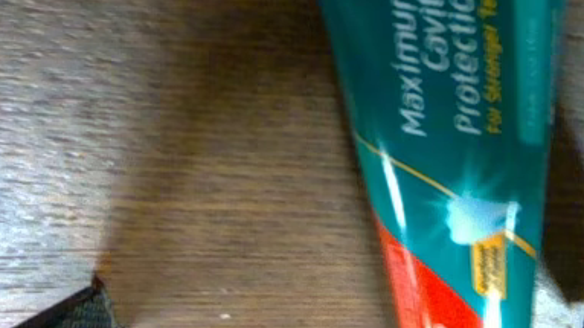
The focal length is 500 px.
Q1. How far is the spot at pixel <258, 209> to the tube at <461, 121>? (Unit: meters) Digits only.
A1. 0.042

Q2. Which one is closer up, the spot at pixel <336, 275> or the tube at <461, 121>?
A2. tube at <461, 121>

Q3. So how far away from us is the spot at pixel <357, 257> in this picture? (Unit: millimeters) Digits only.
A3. 94

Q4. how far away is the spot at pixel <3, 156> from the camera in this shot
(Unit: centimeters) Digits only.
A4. 8.7

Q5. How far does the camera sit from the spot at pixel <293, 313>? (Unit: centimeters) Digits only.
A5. 10.3

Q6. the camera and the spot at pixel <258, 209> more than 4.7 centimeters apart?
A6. yes

